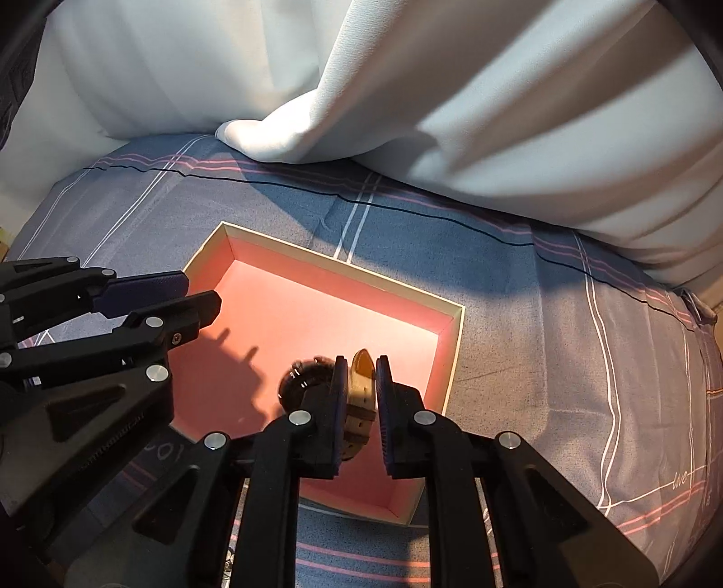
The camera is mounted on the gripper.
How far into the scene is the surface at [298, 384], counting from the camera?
150 mm
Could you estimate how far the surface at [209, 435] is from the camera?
64 mm
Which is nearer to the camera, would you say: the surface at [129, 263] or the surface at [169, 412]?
The surface at [169, 412]
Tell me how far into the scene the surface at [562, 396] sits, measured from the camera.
181 mm
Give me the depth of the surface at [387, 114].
176 mm
